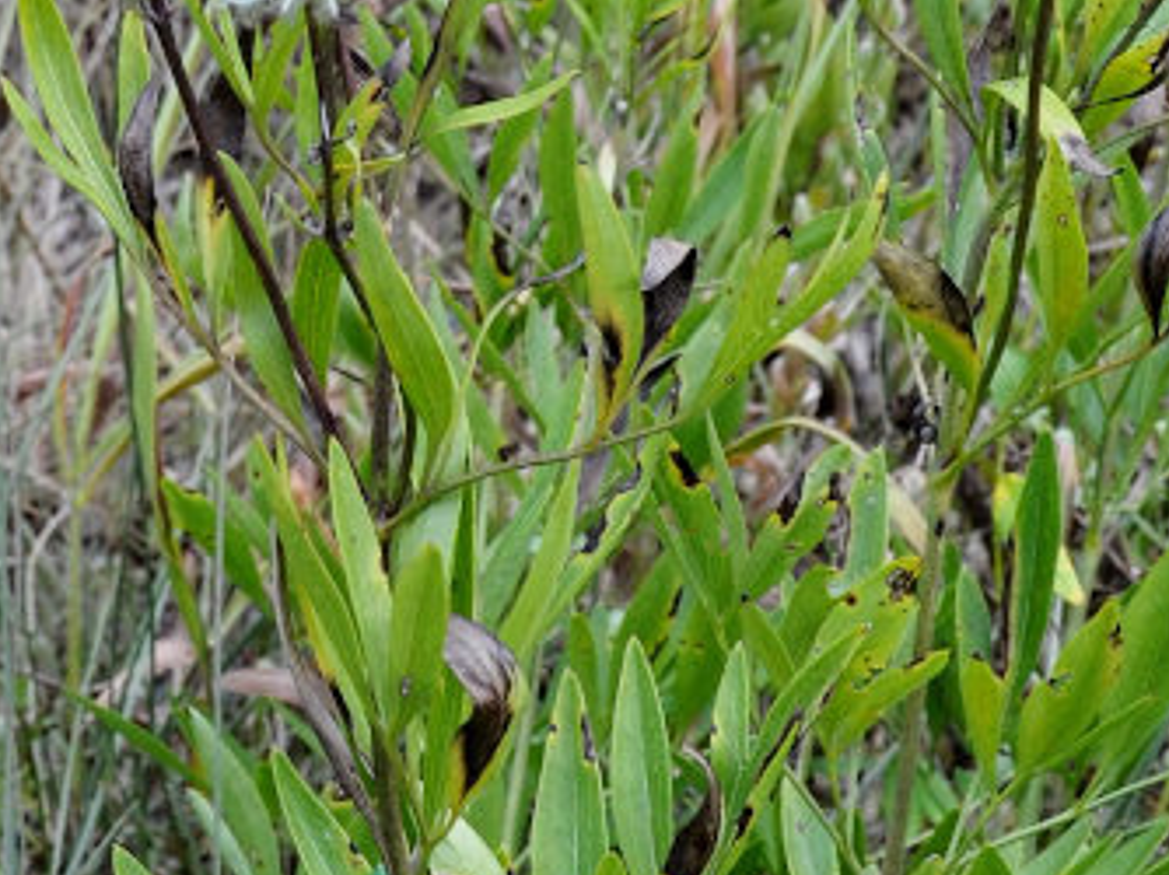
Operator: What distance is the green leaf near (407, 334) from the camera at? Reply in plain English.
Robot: 79 centimeters.
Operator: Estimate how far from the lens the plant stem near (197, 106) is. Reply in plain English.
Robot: Around 79 centimeters.
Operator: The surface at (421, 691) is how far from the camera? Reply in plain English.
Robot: 74 centimeters from the camera.
